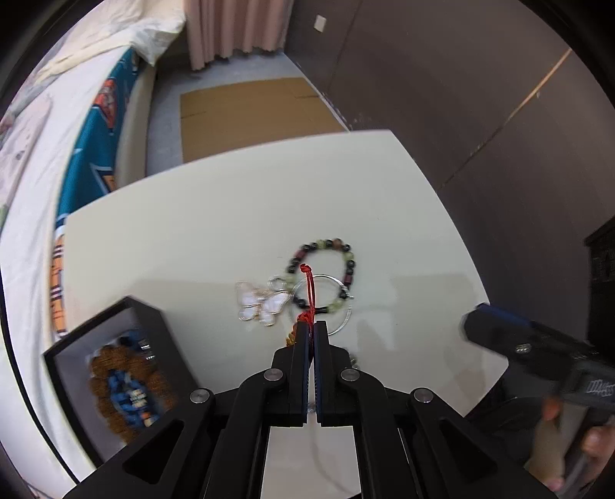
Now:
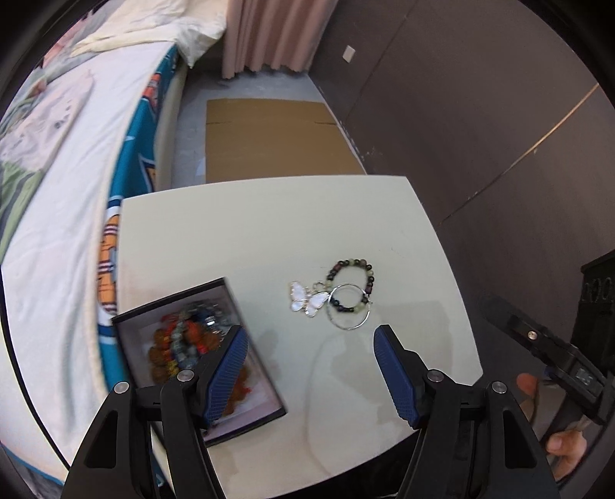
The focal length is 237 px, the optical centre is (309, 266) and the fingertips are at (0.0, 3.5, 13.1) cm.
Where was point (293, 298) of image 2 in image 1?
[242, 303]
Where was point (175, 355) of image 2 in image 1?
[111, 385]
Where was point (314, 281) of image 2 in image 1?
[270, 278]
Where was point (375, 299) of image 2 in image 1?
[357, 292]
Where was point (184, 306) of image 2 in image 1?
[110, 333]
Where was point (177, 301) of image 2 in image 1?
[94, 330]
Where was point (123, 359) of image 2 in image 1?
[64, 397]
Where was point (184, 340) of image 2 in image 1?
[114, 371]
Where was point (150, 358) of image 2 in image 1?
[93, 389]
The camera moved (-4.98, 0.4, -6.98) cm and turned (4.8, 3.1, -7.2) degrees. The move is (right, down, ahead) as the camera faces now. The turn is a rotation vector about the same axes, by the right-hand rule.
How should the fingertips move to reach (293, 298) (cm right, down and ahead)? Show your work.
In image 1: (242, 303)
Lens distortion: small
Corrected for the turn = (242, 303) rotated by (-4.8, -3.1, 7.2) degrees = (221, 315)
Disparity in x = 221 - 293 = -72 px
Pixels from centre = 221 - 309 = -88 px
Depth = (focal length · move right - pixels from centre · move ahead) / disparity = (237 · (-4.98) - (-88) · (-6.98)) / (-72) = (-1180.26 - 614.24) / (-72) = -1794.5 / (-72) = 24.9 cm
Right of the camera = (x - centre x) · depth / focal length = (293 - 309) · 24.9 / 237 = -1.7 cm
Down from the camera = (y - centre y) · depth / focal length = (298 - 266) · 24.9 / 237 = 3.4 cm
Offset = (right, down, depth) - fingertips = (-1.7, 3.4, 24.9) - (0.0, 3.5, 13.1) = (-1.7, -0.1, 11.8) cm
Is that point where the fingertips would close? no
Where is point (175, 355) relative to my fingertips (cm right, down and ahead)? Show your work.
In image 1: (111, 385)
Lens distortion: too large to triangulate
Depth by eye ≈ 16.4 cm
Right of the camera ≈ -11.1 cm
Down from the camera ≈ 7.4 cm
Offset = (right, down, depth) - fingertips = (-11.1, 7.4, 16.4) - (0.0, 3.5, 13.1) = (-11.1, 3.9, 3.3) cm
Is that point where the fingertips would close? no
